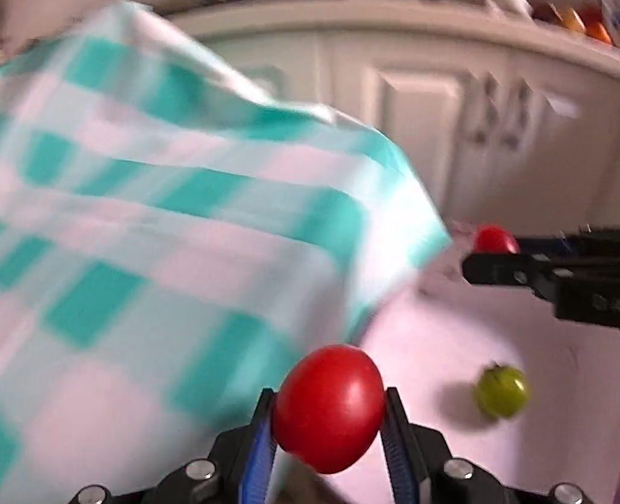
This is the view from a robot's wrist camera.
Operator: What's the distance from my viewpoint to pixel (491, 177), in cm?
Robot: 63.7 cm
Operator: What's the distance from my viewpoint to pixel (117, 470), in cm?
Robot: 11.3 cm
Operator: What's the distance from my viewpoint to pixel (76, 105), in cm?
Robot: 31.8 cm
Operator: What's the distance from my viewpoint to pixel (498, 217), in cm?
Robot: 70.0 cm
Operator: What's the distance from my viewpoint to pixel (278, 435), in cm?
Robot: 9.8 cm
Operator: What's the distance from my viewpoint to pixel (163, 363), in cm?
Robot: 15.2 cm
